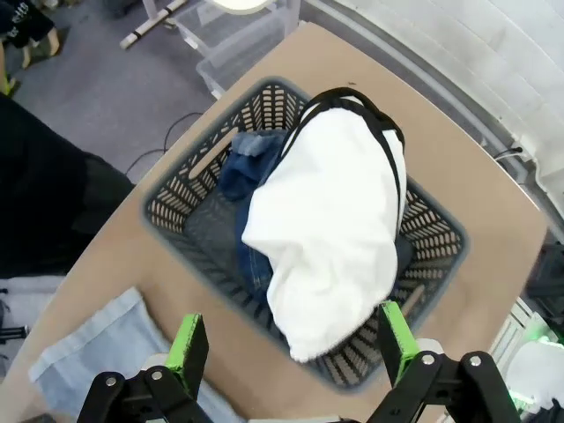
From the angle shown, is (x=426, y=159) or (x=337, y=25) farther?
(x=337, y=25)

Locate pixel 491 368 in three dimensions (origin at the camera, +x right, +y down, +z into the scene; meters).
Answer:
(0.070, 0.052, 0.081)

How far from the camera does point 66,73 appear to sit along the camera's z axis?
4.836 feet

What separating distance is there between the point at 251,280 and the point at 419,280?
205mm

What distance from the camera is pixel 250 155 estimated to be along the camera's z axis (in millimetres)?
361

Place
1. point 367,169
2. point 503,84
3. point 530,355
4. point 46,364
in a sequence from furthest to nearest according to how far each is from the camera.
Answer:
point 503,84
point 530,355
point 46,364
point 367,169

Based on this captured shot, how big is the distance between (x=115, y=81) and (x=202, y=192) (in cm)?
147.3

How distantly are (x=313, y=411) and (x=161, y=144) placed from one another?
1313 mm

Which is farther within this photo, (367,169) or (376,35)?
(376,35)

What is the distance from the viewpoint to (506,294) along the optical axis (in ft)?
1.40

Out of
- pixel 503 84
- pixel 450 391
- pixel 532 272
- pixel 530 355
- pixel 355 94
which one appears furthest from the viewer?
pixel 532 272

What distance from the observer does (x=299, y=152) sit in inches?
11.34

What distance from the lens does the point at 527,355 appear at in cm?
52.5

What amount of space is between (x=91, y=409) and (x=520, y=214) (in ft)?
2.03

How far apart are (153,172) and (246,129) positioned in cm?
16.3

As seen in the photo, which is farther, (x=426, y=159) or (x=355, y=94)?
(x=426, y=159)

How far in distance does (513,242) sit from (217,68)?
1.33 meters

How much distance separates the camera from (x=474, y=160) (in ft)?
1.53

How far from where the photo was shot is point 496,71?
1.18 m

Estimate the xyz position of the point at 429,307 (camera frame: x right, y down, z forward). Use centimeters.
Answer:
(15.4, 9.8, 29.5)

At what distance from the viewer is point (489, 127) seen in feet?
4.76

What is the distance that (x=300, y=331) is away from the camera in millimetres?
264

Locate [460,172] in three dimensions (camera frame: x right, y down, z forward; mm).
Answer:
(294, -67, 462)
